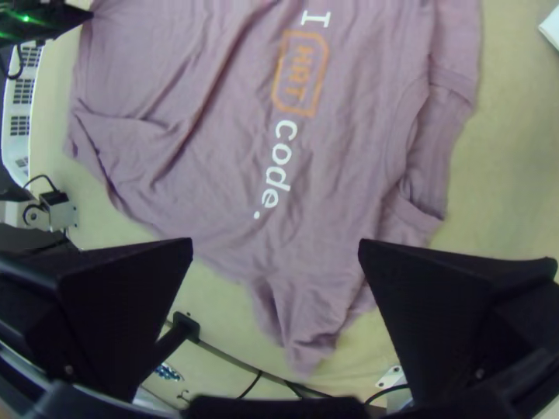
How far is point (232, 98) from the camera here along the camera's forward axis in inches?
10.14

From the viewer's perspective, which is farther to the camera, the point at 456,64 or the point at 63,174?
the point at 63,174

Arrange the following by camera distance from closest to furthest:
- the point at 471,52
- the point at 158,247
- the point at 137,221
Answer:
1. the point at 158,247
2. the point at 471,52
3. the point at 137,221

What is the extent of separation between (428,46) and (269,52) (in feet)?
0.520

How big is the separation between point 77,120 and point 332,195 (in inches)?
17.46

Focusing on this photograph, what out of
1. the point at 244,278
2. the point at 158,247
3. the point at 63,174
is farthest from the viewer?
the point at 63,174

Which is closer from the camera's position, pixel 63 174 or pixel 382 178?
pixel 382 178

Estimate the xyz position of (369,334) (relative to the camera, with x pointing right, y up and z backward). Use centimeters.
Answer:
(10.6, -15.1, -28.2)

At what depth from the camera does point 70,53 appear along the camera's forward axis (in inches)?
13.01

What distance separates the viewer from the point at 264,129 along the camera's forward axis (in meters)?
0.256

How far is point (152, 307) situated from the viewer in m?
0.074

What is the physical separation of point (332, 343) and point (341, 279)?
0.080 m

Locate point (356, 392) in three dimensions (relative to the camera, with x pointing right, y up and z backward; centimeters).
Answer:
(11.3, -27.6, -31.7)

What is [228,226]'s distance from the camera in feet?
0.982

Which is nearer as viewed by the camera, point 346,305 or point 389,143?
point 389,143

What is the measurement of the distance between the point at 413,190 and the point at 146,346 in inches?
9.34

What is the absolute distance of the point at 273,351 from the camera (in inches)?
13.20

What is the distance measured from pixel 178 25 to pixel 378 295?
1.124 feet

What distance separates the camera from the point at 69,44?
0.328m

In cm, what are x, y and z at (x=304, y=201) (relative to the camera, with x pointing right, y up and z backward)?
(2.5, 0.8, -26.3)

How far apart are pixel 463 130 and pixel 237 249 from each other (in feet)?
0.887

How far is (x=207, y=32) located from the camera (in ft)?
0.803

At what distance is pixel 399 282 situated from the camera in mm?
78
